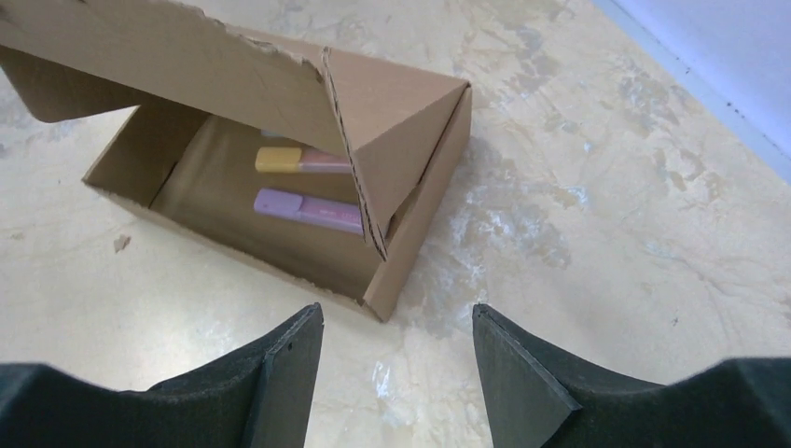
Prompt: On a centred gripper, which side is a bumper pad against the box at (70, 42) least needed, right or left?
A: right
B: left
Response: A

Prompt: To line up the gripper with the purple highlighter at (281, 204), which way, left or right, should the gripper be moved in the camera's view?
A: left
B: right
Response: A

